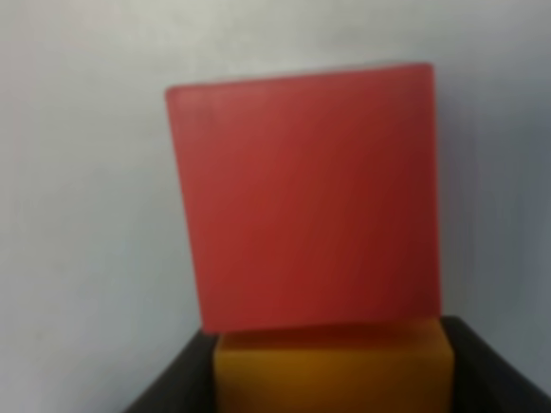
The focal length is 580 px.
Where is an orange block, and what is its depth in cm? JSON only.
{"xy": [353, 379], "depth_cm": 9.9}
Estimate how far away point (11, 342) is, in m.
0.135
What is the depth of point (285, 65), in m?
0.124
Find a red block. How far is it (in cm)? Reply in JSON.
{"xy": [308, 172], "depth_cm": 9.0}
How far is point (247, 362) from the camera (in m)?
0.099
